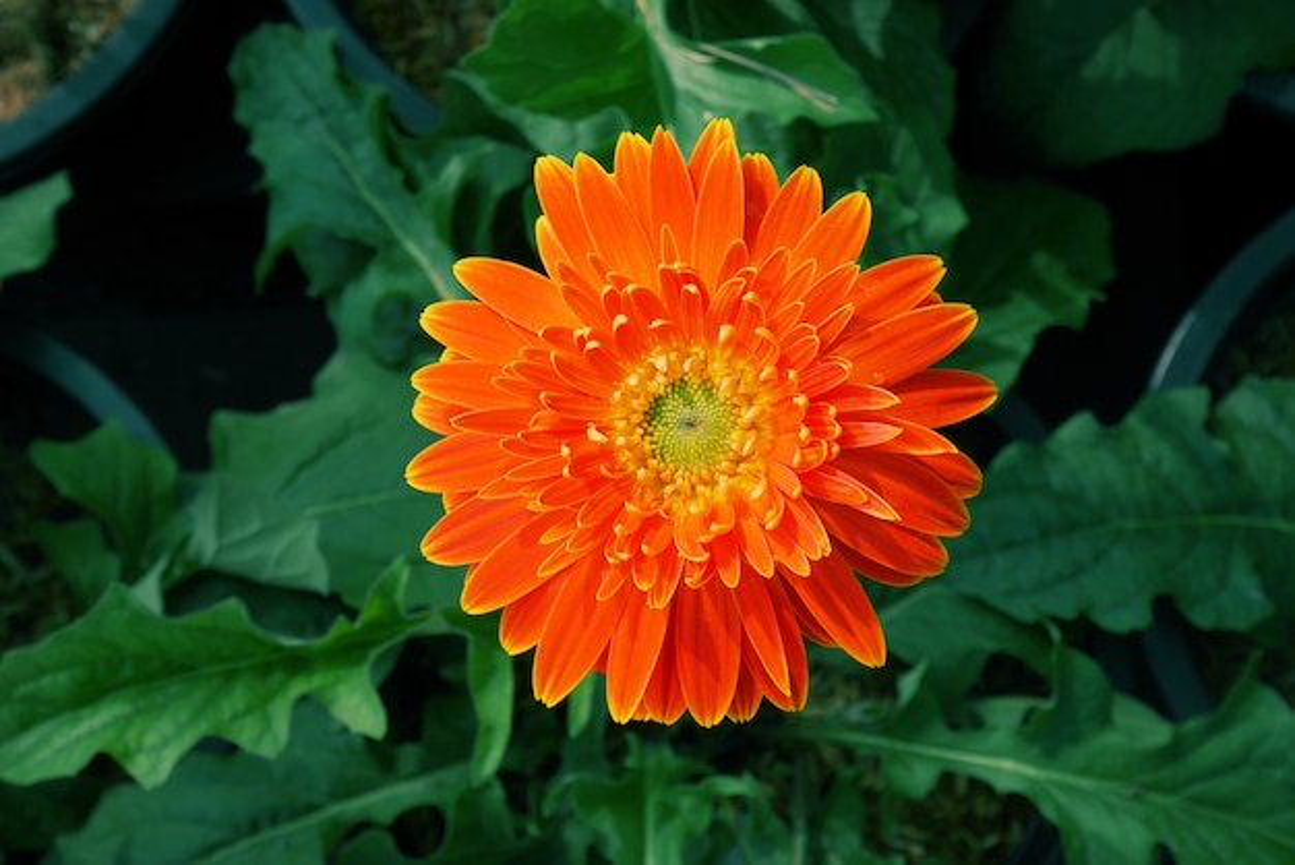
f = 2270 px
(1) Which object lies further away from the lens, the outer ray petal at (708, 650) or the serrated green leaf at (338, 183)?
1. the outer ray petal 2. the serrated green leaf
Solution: 2
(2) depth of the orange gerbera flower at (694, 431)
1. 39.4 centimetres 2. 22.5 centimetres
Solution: 1
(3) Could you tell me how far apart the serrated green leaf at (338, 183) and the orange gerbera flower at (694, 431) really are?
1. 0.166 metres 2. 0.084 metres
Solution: 1
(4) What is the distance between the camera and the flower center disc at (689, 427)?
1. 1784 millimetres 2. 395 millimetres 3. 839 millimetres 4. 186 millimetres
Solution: 2
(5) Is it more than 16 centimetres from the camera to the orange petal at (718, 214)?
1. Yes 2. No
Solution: 1
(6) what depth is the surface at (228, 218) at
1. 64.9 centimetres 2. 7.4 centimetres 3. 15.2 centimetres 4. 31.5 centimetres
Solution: 1
